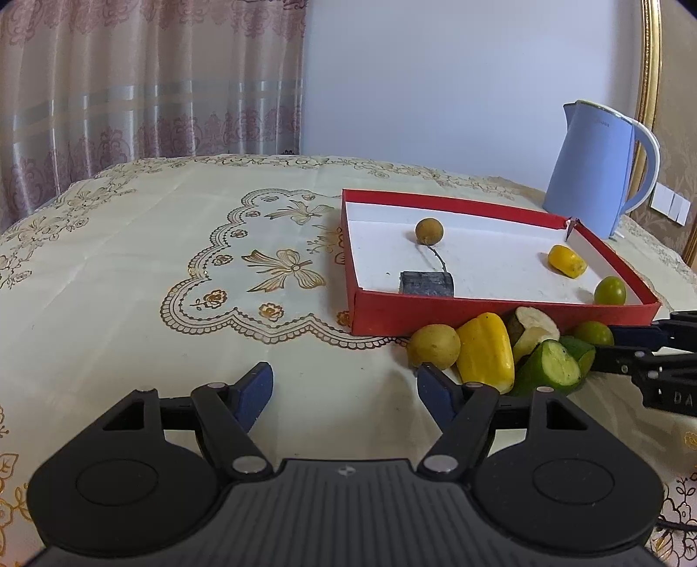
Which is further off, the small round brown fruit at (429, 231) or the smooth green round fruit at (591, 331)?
The small round brown fruit is deeper.
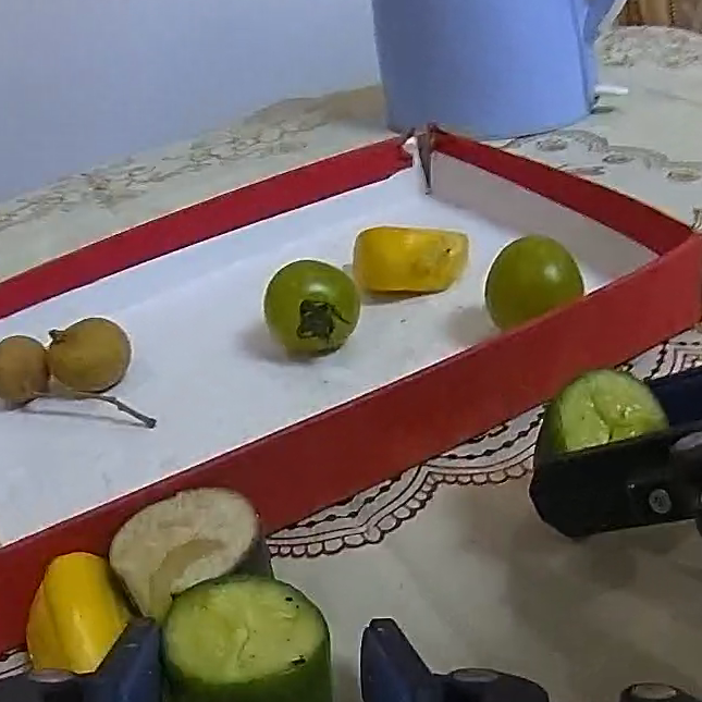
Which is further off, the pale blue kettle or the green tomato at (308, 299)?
The pale blue kettle is deeper.
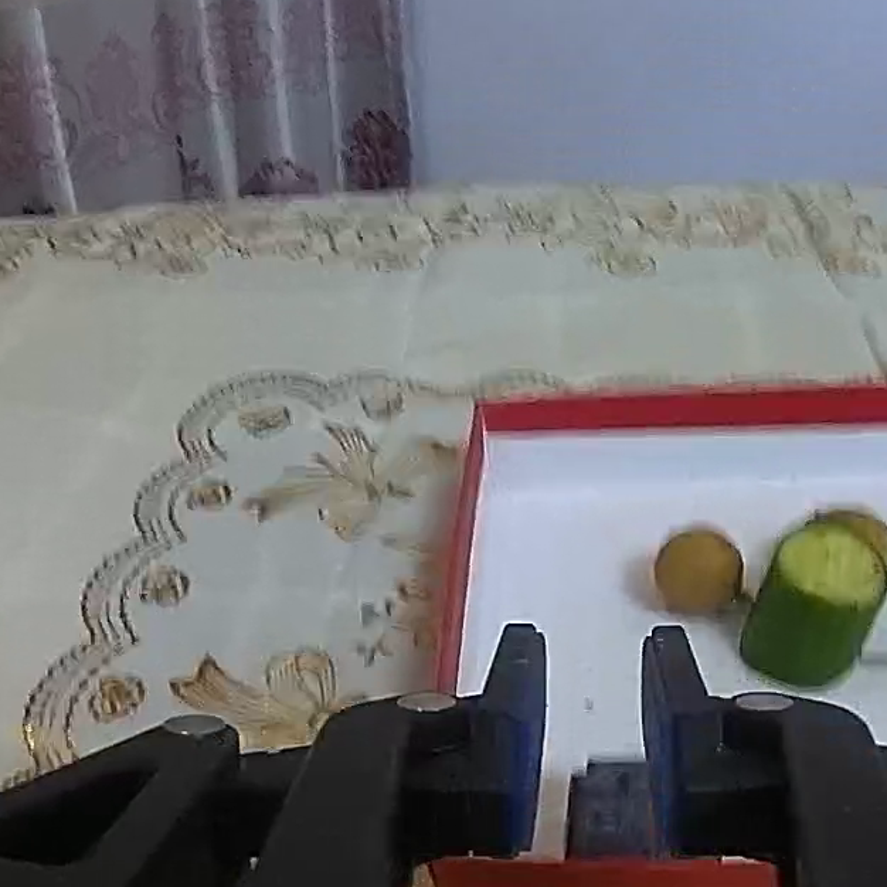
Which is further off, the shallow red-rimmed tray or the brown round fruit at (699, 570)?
The shallow red-rimmed tray is deeper.
